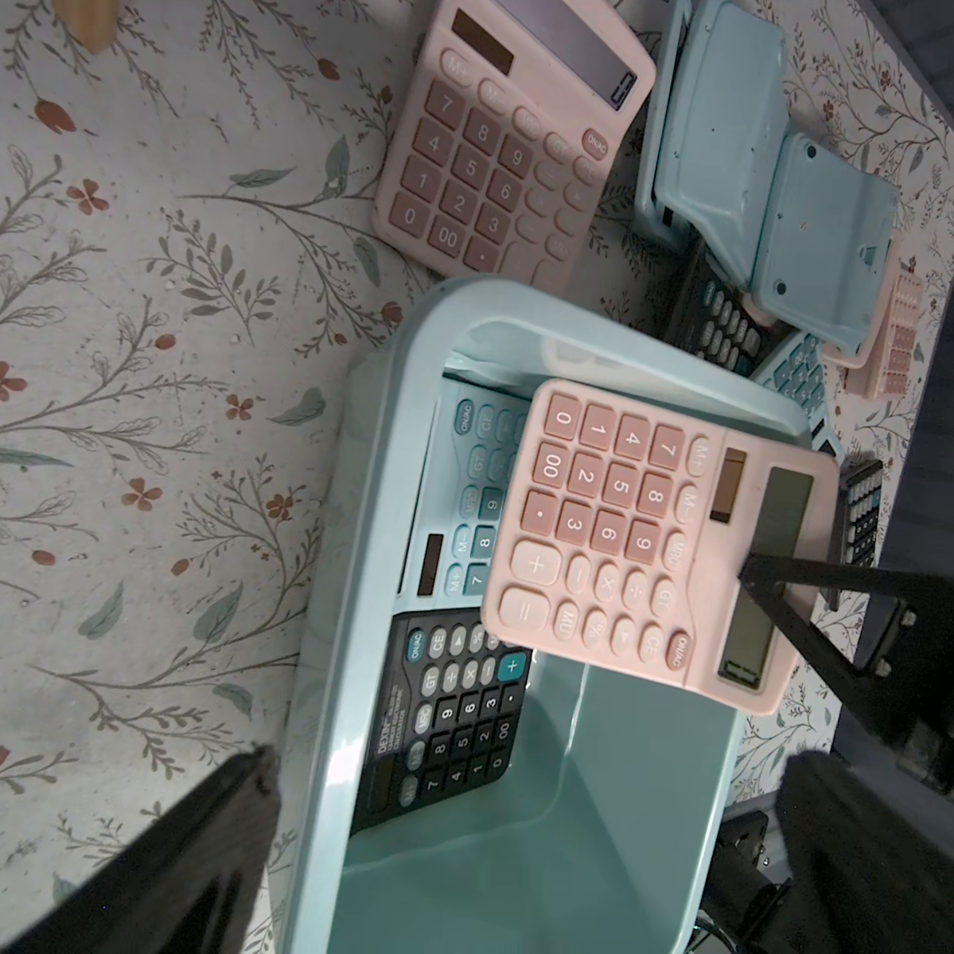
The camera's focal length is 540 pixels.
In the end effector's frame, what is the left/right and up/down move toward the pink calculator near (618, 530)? Right by 1.8 inches, down by 1.6 inches.
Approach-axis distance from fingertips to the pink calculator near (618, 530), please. Approx. 5.6 inches.
